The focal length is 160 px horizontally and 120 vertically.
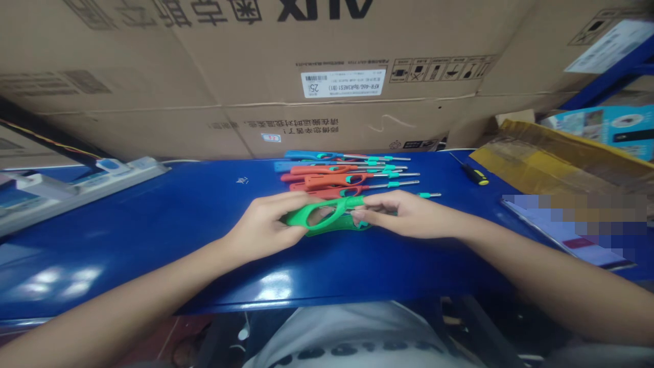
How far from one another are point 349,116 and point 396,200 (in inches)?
10.78

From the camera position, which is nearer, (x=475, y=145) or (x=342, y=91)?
(x=342, y=91)

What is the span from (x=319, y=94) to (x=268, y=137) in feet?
0.566

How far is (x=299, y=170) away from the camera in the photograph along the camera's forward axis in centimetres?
35.9

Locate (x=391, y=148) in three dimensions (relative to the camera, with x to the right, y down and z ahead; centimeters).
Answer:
(16.5, -12.8, 45.4)

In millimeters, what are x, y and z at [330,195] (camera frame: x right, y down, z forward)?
(-3, 31, 327)

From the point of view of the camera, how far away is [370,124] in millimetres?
373

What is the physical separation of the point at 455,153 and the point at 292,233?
0.504 metres

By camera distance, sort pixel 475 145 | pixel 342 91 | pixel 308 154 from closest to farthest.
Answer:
pixel 342 91
pixel 308 154
pixel 475 145

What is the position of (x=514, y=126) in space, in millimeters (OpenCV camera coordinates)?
(366, -153, 332)

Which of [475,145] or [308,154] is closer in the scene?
[308,154]

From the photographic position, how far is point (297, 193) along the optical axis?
0.648 ft

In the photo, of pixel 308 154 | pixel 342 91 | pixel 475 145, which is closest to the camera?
pixel 342 91

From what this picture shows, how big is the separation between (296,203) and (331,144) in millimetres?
299

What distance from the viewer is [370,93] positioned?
0.308 m

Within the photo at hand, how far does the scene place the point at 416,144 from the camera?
1.453 ft

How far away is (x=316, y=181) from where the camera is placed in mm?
336

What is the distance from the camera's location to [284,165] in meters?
0.393

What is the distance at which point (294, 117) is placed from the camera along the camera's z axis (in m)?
0.349

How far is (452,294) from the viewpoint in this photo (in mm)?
307

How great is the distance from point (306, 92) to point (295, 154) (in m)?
0.175

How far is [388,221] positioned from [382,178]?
208 millimetres
